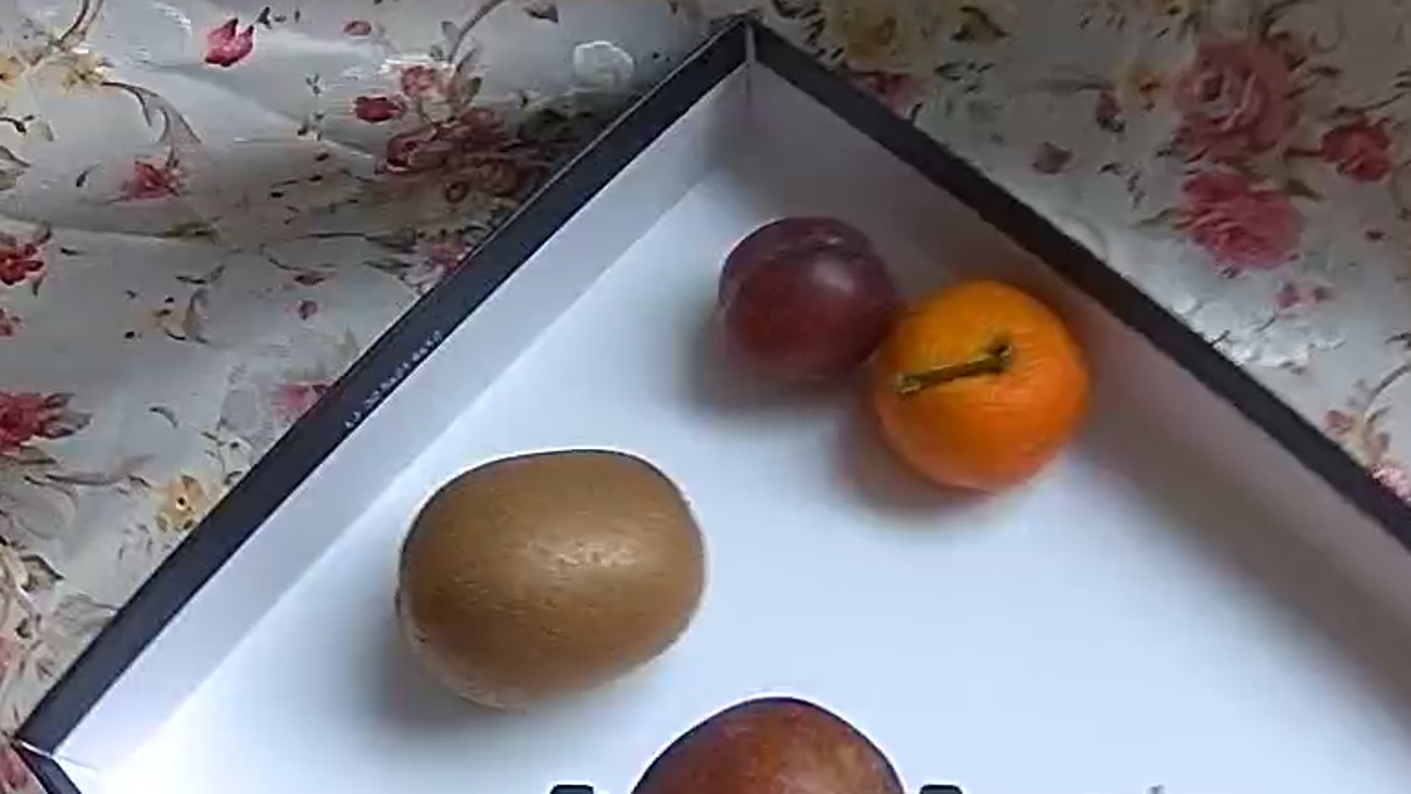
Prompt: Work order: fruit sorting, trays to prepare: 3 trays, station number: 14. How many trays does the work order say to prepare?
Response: The work order says to prepare 3 trays.

Prompt: Distance of the small mandarin at (979, 384) from the lens? Reply in plain English.
Response: Looks like 258 mm.

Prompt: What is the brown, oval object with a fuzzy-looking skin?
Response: It is a kiwi.

Prompt: For the kiwi at (552, 576), is its width over 40 mm? Answer yes or no.
Response: yes

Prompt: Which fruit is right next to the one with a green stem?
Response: The dark purple-red plum

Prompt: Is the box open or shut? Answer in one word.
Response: Open

